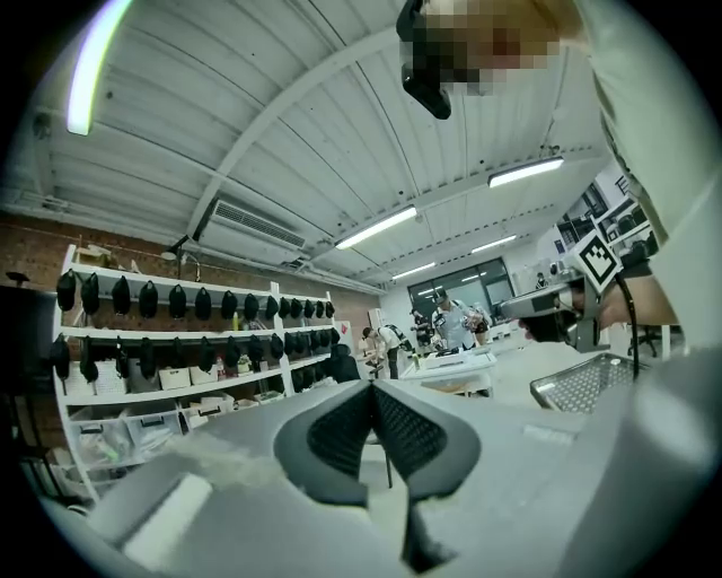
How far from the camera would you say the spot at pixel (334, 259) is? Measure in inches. I'd estimate 136.5 inches.
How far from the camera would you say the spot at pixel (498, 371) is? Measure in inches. I'd estimate 89.6 inches.
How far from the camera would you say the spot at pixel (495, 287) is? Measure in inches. I'd estimate 168.7 inches.
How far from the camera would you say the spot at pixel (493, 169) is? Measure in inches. I'd estimate 65.0 inches.
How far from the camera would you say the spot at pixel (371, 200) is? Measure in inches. I'd estimate 81.6 inches.
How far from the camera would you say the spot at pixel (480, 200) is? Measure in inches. I'd estimate 90.8 inches.
